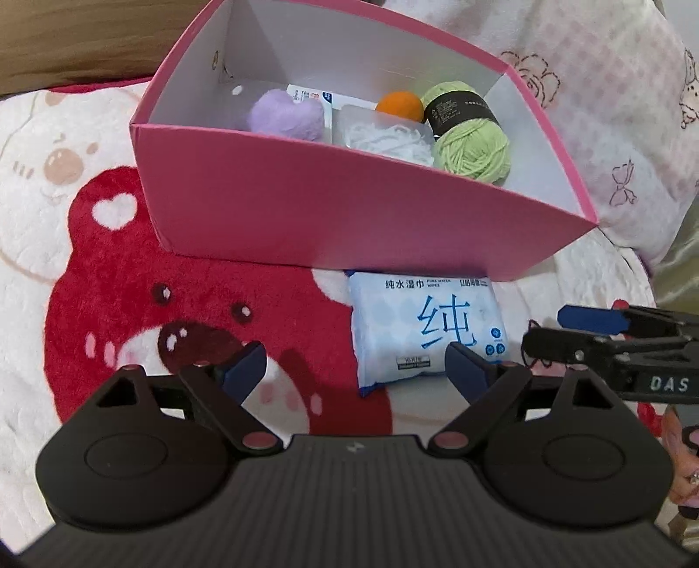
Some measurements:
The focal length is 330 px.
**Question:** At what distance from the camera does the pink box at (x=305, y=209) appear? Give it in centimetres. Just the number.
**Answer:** 15.6

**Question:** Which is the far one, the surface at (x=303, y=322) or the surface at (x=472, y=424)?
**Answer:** surface at (x=303, y=322)

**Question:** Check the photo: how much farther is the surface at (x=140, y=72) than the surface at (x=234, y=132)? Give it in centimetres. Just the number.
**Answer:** 12.0

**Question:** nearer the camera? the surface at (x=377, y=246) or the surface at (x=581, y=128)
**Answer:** surface at (x=377, y=246)

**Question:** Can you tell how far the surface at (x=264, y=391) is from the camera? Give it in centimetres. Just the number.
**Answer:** 17.4

